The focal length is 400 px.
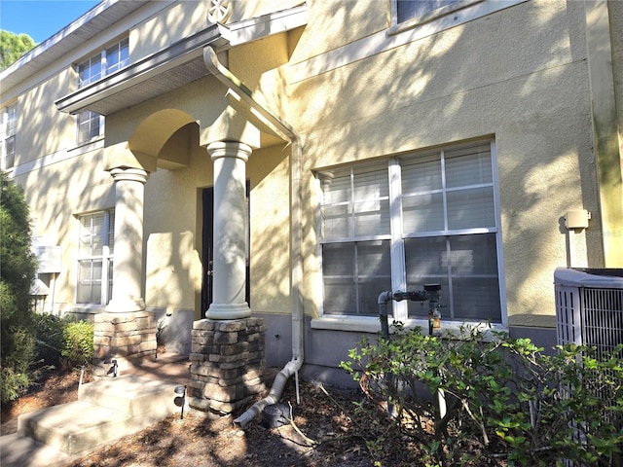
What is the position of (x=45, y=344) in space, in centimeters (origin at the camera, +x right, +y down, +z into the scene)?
(-394, 165, 586)

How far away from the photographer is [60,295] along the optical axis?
8719mm

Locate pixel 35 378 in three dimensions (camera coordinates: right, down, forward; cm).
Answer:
(-363, 191, 520)

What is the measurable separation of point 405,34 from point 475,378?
403cm

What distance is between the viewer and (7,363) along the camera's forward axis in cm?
455

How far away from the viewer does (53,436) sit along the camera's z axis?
11.7 feet

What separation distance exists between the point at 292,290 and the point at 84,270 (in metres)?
5.58

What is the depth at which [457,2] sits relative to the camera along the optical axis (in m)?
4.50

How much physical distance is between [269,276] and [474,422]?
3.35 metres

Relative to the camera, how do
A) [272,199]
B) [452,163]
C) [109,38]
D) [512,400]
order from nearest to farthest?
[512,400]
[452,163]
[272,199]
[109,38]

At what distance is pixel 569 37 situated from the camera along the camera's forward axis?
374 centimetres

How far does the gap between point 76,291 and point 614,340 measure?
30.1 feet

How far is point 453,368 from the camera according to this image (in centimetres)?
242

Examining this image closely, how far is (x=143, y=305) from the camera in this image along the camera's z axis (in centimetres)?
608

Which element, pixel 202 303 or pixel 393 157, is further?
pixel 202 303

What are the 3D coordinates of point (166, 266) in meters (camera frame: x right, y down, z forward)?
(-2.51, 0.57, 6.86)

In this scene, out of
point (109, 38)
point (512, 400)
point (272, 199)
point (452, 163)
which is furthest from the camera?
point (109, 38)

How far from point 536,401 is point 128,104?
19.0 feet

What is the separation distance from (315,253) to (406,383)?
2.51 metres

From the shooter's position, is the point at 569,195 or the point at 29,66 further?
the point at 29,66

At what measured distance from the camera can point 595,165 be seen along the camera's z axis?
3516mm

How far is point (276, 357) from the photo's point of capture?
17.6 ft

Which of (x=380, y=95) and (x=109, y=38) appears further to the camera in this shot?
(x=109, y=38)
